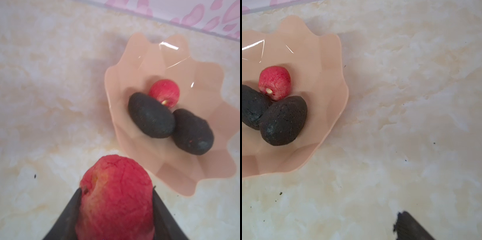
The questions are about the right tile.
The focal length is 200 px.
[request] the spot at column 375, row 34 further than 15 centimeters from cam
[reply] yes
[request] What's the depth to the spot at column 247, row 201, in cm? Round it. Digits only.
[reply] 27
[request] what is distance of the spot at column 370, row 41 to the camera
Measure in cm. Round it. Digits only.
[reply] 36
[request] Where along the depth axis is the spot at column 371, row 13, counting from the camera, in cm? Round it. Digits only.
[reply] 38
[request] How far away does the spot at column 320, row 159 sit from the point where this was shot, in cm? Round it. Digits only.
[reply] 29
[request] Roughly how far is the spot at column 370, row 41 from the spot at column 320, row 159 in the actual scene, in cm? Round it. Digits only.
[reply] 21
